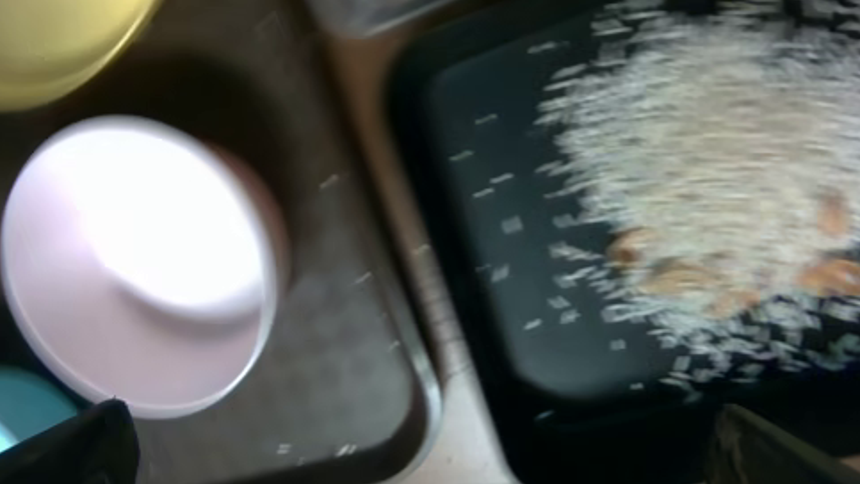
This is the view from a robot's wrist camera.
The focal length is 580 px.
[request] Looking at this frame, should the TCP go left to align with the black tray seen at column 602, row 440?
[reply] No
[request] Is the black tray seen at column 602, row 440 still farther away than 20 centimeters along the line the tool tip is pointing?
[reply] No
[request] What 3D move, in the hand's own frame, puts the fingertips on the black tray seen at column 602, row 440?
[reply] Right 8.3 centimeters, down 11.4 centimeters, forward 12.4 centimeters
